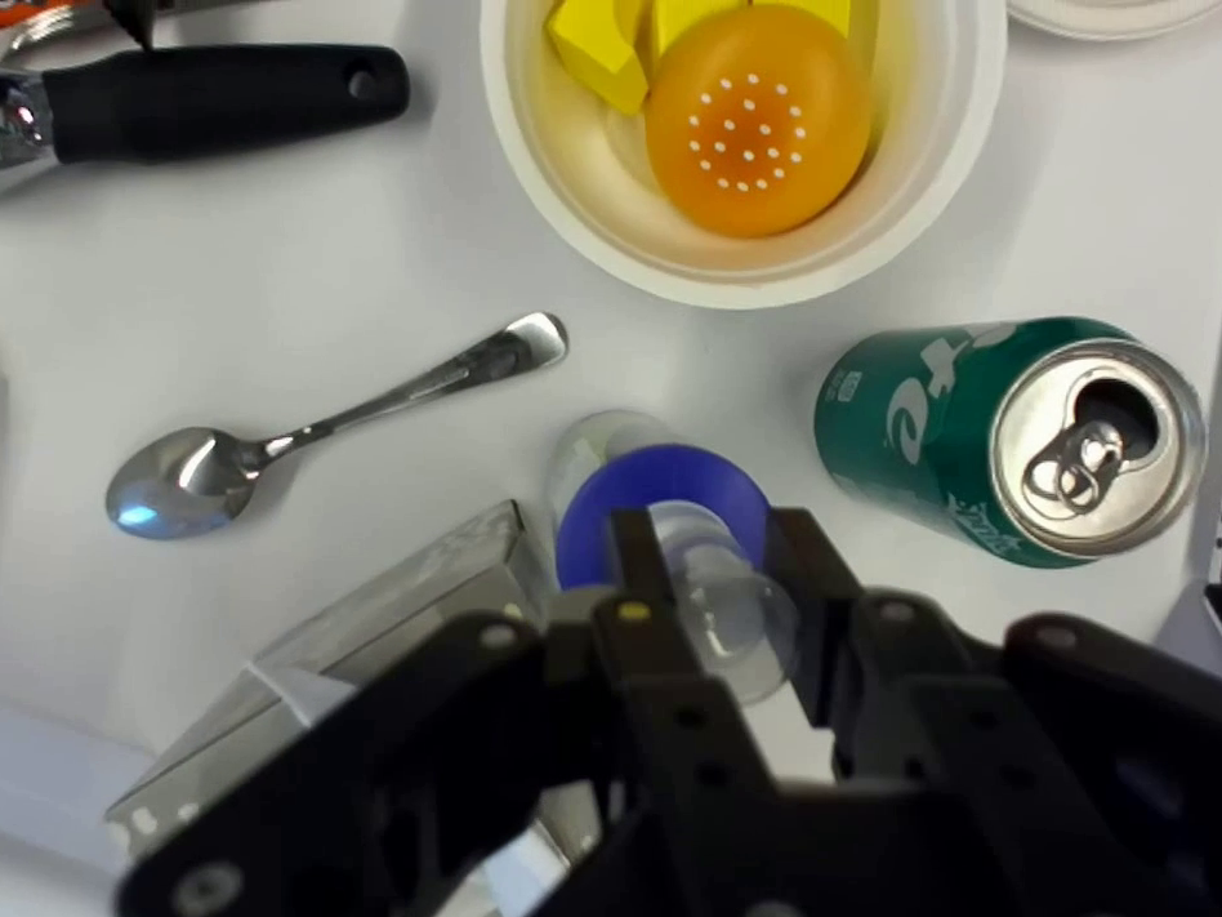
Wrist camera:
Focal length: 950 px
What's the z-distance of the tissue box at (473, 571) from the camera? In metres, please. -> 0.228m
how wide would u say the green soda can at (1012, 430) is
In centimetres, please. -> 6.2cm
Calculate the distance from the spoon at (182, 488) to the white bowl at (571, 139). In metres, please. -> 0.183m
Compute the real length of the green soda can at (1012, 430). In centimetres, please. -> 11.7cm
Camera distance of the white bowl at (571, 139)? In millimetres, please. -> 319mm
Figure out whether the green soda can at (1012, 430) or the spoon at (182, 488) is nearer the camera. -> the green soda can
